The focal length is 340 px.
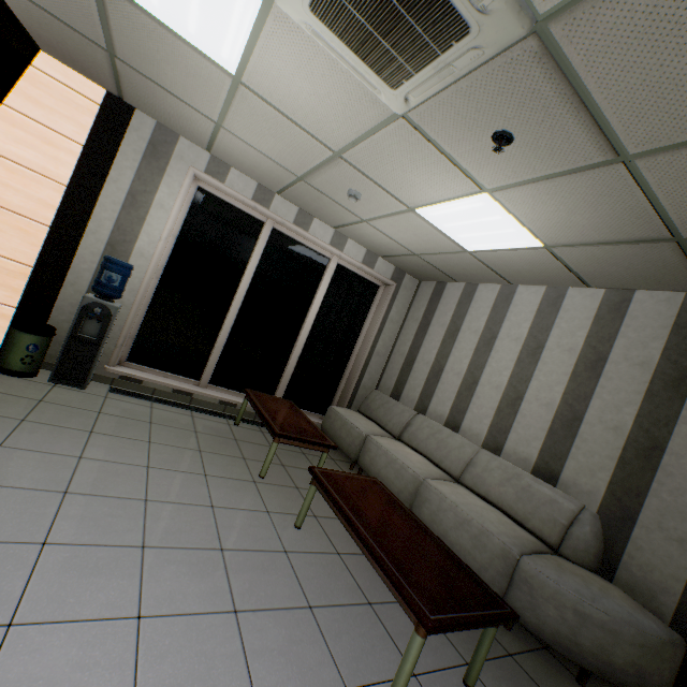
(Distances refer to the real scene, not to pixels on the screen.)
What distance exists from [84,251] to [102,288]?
616mm

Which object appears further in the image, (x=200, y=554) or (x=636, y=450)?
(x=636, y=450)

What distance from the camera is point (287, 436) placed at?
362 cm

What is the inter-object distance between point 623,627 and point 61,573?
141 inches

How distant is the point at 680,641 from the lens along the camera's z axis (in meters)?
2.50

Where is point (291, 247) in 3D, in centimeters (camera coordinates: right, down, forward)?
(-82, -152, 544)

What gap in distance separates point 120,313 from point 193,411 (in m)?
1.57

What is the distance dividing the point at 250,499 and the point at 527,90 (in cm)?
360

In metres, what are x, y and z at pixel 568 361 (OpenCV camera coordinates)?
(2.51, 0.20, 3.84)

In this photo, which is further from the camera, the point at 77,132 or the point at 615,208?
the point at 77,132

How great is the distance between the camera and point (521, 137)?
219 centimetres

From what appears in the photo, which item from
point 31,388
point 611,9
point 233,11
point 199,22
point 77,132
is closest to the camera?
point 611,9

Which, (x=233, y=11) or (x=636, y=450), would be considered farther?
(x=636, y=450)

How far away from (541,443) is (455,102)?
11.2ft

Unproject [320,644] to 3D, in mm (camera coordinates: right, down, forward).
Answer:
(-132, 1725, 1968)

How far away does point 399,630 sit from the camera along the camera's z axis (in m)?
2.32

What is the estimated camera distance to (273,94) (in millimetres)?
2777

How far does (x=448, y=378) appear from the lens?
5145 mm

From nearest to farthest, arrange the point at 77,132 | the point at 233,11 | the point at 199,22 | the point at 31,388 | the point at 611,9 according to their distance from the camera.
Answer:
1. the point at 611,9
2. the point at 233,11
3. the point at 199,22
4. the point at 31,388
5. the point at 77,132

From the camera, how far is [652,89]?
5.27 ft

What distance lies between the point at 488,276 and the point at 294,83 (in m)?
3.43

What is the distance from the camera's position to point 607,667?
7.91ft

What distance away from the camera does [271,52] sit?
2332 mm
